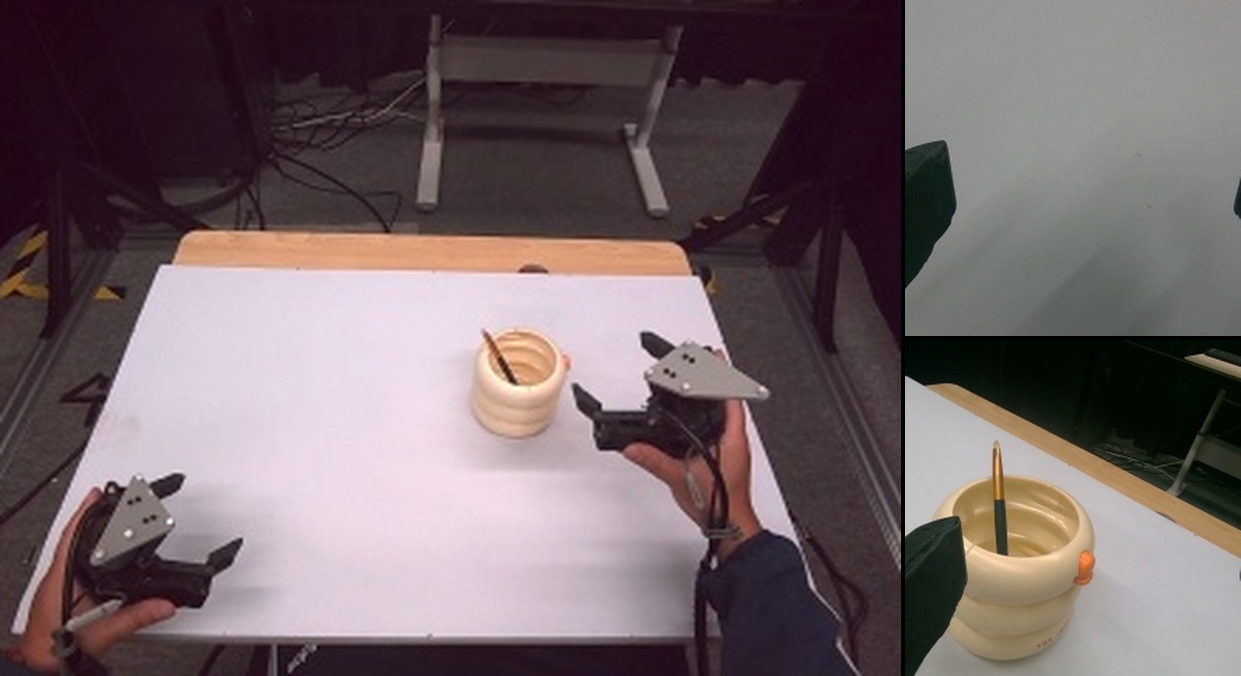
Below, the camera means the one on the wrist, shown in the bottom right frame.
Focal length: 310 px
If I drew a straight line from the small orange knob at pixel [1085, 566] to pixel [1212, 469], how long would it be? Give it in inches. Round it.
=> 79 in
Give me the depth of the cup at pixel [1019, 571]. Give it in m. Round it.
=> 0.16 m
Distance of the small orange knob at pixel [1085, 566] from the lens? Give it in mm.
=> 181 mm
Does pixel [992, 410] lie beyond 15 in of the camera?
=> yes
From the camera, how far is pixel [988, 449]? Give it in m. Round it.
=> 0.44 m
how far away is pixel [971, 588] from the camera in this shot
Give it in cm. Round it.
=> 17 cm
